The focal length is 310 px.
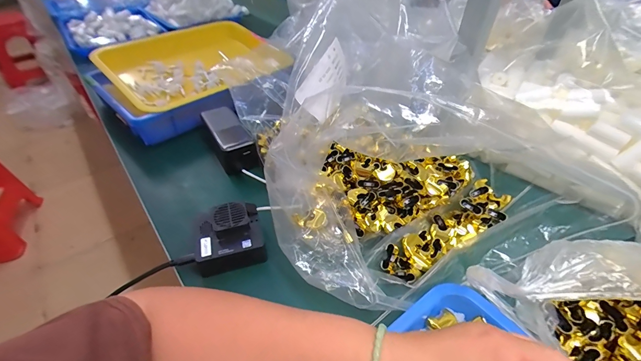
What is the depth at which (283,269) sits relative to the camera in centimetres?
39.3

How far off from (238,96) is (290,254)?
337 millimetres

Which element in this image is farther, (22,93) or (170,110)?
(22,93)

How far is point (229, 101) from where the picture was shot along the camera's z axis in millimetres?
558

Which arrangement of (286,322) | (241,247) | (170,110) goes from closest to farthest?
(286,322), (241,247), (170,110)

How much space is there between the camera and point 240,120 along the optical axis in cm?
50.8

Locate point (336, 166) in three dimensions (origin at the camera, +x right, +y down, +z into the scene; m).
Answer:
(0.023, -0.020, 0.446)

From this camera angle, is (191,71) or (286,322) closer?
(286,322)

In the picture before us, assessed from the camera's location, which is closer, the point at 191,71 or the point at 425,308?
the point at 425,308

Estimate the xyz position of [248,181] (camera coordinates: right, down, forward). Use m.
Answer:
(-0.112, 0.001, 0.481)

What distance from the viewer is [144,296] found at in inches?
10.54

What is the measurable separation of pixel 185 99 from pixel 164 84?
62 millimetres

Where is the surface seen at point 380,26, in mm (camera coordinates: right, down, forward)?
(96, -245, 492)

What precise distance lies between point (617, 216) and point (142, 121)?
2.275 ft

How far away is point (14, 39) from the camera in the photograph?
6.230 ft

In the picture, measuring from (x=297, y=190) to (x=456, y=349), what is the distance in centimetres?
23.9

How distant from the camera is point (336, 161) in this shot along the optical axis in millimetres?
446

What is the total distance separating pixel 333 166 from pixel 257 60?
0.282m

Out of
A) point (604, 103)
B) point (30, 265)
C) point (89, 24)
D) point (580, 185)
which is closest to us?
point (604, 103)

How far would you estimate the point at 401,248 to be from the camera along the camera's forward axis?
37.4cm

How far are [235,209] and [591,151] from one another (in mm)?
462

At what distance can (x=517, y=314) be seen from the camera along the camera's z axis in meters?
0.307

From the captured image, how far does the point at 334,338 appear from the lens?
0.771 ft
